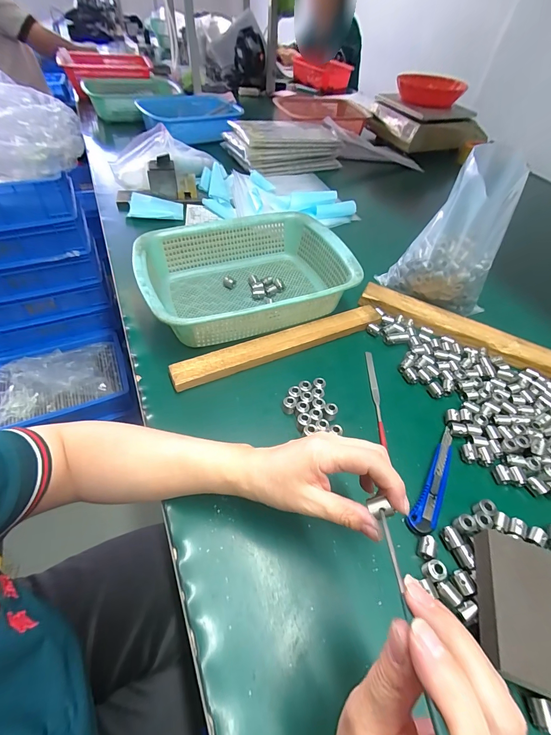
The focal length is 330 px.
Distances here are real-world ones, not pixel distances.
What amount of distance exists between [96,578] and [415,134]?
1.175 meters

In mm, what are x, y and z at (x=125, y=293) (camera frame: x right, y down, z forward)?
(-279, -138, 611)

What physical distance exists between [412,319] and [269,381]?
24.4 cm

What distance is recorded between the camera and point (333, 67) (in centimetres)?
144.4

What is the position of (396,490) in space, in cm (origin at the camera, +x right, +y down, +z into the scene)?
(8.1, 8.3, 22.1)

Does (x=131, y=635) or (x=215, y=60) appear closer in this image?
(x=131, y=635)

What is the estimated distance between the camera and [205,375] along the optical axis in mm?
404

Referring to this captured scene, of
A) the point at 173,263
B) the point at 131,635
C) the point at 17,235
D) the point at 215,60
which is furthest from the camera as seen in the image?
the point at 215,60

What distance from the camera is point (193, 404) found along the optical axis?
39.1cm

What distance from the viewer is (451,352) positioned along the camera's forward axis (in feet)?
1.506

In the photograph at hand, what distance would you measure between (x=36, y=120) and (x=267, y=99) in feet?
2.790

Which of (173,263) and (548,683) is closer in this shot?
(548,683)

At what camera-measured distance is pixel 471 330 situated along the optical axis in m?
0.476

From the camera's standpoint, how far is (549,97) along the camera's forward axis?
55.77 inches

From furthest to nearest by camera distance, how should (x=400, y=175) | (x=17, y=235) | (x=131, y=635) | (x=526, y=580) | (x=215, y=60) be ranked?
(x=215, y=60) > (x=400, y=175) > (x=17, y=235) > (x=131, y=635) > (x=526, y=580)

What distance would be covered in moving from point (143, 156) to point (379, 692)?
0.873 meters

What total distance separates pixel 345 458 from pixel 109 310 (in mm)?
1095

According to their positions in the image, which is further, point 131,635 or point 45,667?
point 131,635

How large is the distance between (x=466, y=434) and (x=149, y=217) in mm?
649

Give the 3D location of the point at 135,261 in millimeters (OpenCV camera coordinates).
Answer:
(-186, -141, 437)

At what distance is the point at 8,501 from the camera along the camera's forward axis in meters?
0.246

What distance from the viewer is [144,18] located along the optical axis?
1840 millimetres

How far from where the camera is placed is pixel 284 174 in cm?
84.4
